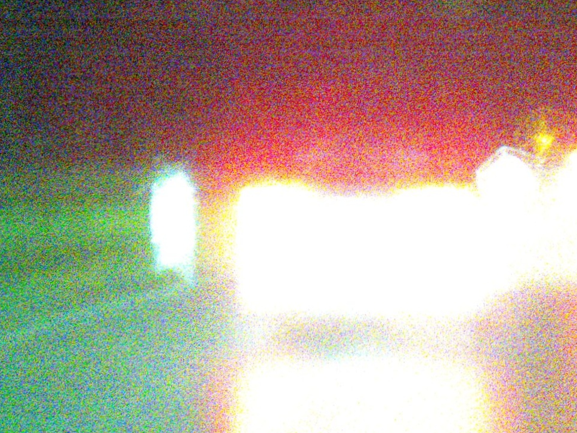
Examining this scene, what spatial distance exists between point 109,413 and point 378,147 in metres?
3.69

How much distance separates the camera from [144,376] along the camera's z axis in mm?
13149

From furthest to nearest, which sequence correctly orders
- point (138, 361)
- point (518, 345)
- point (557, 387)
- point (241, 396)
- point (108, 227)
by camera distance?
point (108, 227), point (518, 345), point (138, 361), point (557, 387), point (241, 396)

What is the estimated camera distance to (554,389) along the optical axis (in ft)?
42.8

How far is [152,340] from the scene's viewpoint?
15.5m

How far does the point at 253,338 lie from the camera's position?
14133 mm

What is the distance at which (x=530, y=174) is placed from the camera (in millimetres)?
39965

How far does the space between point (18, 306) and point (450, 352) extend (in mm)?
5388

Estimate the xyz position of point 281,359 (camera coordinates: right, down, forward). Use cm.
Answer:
(-5, 97, 1396)

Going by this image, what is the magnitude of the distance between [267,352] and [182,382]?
133 centimetres

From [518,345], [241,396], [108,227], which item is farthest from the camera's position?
[108,227]

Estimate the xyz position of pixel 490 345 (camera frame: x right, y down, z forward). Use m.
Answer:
(1.48, 0.94, 14.94)

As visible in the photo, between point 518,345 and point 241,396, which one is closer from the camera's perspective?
point 241,396

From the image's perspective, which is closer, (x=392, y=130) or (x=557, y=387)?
(x=557, y=387)

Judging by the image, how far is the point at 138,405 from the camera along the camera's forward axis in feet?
37.8

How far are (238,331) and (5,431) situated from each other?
355cm

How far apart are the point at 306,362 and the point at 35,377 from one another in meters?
2.17

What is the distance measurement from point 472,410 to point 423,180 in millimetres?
2783

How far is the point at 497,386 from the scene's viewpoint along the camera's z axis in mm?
12649

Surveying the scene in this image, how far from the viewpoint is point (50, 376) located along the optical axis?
1304 cm

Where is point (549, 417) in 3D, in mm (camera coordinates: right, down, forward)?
(1469, 1120, 11486)

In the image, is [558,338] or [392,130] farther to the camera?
[558,338]

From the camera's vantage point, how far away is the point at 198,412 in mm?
11275
